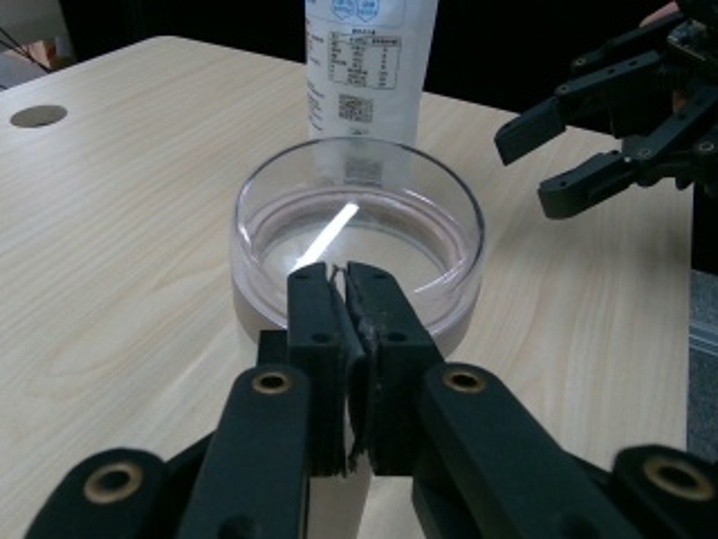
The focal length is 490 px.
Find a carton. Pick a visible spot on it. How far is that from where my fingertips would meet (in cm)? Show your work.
Where the fingertips would meet: at (340, 302), depth ≈ 11.4 cm
Carton: at (371, 79), depth ≈ 26.9 cm
Forward = object depth - fingertip depth = 26.9 - 11.4 = 15.5 cm
Right of the fingertips ≈ 3.1 cm
Down from the fingertips ≈ -11.3 cm
Total distance = sqrt(forward^2 + right^2 + down^2) = sqrt(15.5^2 + 3.1^2 + (-11.3)^2) = 19.4 cm
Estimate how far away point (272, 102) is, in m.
0.474
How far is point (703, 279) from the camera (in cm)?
123.6
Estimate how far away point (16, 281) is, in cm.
27.8
